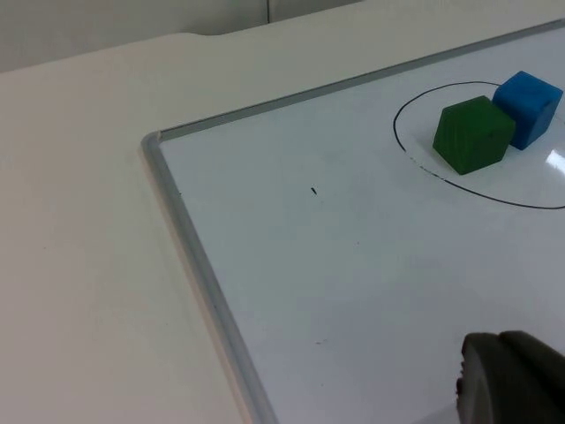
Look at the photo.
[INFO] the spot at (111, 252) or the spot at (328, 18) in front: The spot at (111, 252).
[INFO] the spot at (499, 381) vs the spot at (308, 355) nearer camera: The spot at (499, 381).
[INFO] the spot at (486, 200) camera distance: 51.4 cm.
